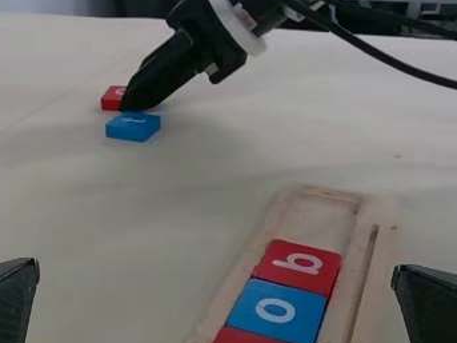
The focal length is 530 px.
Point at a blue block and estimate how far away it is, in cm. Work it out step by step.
Position in the image: (284, 314)
Edge pixels: (240, 297), (319, 327)
Span in pixels = sqrt((319 - 240)^2 + (327 - 297)^2) = 85 px
Real span ≈ 3.1 cm
Depth = focal length * real span / span in pixels = 530 * 3.1 / 85 = 19.3 cm
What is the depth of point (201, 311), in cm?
21.5
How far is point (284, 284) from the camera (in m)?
0.213
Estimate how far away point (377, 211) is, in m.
0.269
